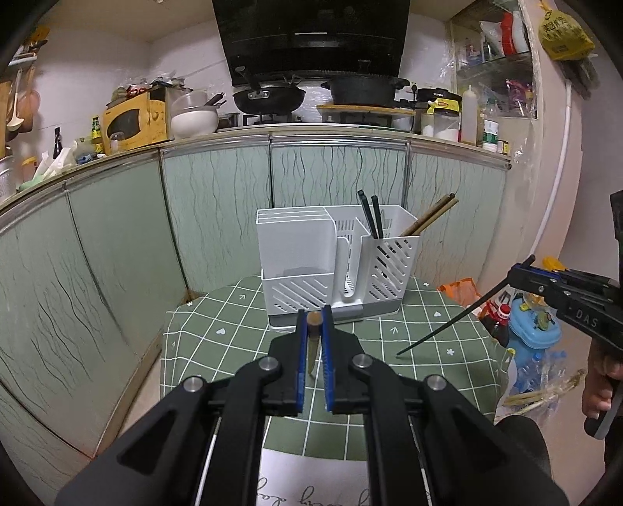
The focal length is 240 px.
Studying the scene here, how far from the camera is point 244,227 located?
2.843 ft

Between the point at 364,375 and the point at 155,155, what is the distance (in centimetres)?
99.6

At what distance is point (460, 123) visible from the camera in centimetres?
66.7

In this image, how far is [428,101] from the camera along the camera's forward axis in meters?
0.809

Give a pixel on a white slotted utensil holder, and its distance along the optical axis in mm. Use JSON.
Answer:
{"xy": [335, 265], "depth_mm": 347}

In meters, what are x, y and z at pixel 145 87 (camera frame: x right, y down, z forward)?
(-0.804, -0.831, 0.717)

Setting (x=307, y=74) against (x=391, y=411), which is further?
(x=307, y=74)

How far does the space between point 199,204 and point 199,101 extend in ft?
1.333

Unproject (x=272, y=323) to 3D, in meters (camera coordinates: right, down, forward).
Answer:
(-0.065, 0.106, 0.381)

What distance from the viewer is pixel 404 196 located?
0.752 metres

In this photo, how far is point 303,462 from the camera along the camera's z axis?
20.1 centimetres

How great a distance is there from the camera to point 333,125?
0.695 meters

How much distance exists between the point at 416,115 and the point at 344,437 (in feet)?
4.023

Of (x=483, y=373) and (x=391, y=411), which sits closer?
(x=391, y=411)

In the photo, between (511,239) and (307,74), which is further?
(307,74)

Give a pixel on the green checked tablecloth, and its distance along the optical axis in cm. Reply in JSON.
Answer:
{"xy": [234, 335], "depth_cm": 37.5}

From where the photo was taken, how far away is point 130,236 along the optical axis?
2.113ft

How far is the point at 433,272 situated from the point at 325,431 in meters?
0.817

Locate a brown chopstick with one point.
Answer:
[312,343]

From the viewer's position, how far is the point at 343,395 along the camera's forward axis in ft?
0.208
